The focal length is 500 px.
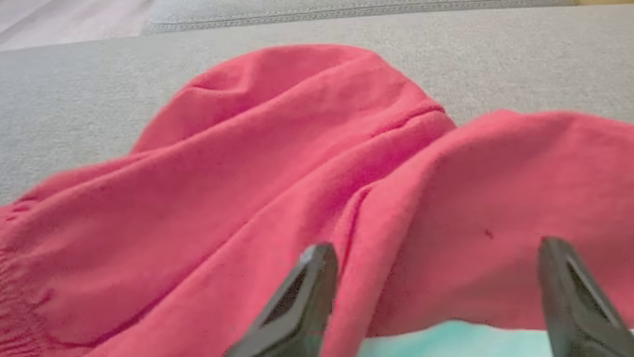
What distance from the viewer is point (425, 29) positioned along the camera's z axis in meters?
0.373

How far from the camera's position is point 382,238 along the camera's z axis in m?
0.129

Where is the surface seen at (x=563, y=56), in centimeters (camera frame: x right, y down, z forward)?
(15.9, -8.1, 30.5)

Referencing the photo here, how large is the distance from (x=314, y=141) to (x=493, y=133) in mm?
62

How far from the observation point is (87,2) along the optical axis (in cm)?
218.9

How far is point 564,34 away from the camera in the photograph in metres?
0.338

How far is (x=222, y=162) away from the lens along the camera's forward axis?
17.5 centimetres

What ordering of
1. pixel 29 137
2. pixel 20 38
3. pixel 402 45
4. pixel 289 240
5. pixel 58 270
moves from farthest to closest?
pixel 20 38
pixel 402 45
pixel 29 137
pixel 58 270
pixel 289 240

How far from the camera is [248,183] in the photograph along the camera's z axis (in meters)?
0.174

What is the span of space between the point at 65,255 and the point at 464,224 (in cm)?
11.9

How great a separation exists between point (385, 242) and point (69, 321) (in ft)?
0.314

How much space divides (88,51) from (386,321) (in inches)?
14.15

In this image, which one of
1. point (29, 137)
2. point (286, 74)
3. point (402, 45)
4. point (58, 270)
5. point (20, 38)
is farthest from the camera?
point (20, 38)

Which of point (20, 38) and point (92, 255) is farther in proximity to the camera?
point (20, 38)

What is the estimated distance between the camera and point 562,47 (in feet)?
1.041

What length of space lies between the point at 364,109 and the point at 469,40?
201 mm

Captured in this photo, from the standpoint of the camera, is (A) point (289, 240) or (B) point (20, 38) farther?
(B) point (20, 38)

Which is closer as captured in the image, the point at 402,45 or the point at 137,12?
the point at 402,45

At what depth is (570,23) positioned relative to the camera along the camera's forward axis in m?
0.357

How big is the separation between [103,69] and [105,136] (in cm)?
10.5

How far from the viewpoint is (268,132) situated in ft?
0.580

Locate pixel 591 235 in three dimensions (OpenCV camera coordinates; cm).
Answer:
(8.2, 1.7, 13.7)

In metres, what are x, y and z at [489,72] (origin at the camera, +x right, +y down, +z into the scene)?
(0.104, -0.065, 0.294)
